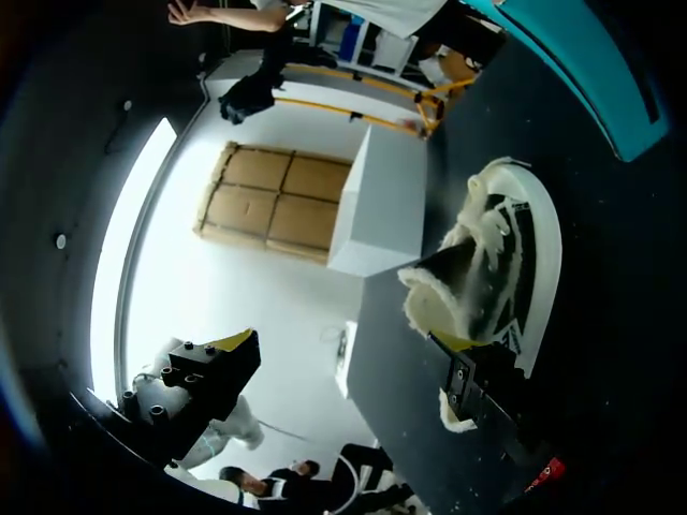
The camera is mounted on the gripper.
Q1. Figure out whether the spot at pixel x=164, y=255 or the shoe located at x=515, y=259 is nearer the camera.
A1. The shoe located at x=515, y=259

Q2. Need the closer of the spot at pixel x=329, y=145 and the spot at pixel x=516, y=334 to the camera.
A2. The spot at pixel x=516, y=334

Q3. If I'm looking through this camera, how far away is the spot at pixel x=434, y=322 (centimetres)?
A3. 19 cm

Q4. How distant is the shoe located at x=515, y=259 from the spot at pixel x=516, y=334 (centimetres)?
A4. 6 cm

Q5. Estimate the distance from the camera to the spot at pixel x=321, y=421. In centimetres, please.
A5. 137 cm

